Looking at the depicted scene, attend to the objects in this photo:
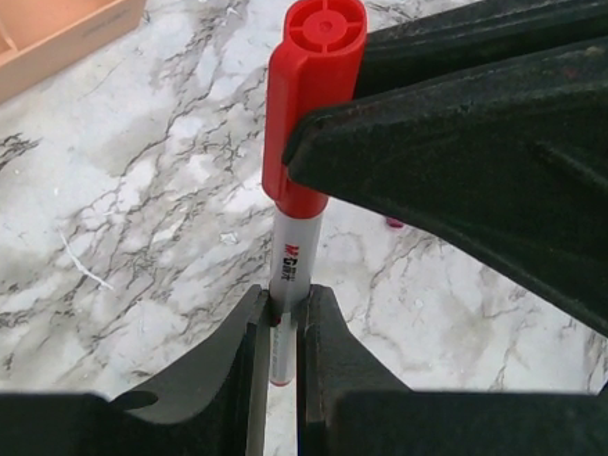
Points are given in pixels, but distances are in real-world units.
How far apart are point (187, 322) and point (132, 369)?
38 mm

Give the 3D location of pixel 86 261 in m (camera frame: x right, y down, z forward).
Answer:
(-0.115, 0.018, 0.288)

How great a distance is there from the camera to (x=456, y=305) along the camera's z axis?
1.274 feet

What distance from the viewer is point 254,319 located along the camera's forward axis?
116 millimetres

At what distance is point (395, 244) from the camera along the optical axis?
0.376m

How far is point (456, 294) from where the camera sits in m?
0.390

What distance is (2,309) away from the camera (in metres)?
0.267

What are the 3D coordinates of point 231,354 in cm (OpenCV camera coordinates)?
(-1.3, 2.2, 9.5)

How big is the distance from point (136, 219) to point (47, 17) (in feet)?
0.402

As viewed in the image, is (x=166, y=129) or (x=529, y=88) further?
(x=166, y=129)

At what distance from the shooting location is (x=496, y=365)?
394mm

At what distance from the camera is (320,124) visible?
0.266 ft

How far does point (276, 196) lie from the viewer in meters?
0.103

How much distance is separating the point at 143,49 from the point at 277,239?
0.828 ft

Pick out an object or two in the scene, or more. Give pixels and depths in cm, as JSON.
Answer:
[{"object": "red pen cap", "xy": [312, 85], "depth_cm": 7.9}, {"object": "thin white pen", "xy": [291, 254], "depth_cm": 11.8}]

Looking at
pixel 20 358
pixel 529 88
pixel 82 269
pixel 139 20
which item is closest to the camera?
pixel 529 88

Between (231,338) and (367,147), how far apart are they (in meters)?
0.047

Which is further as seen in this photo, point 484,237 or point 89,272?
point 89,272
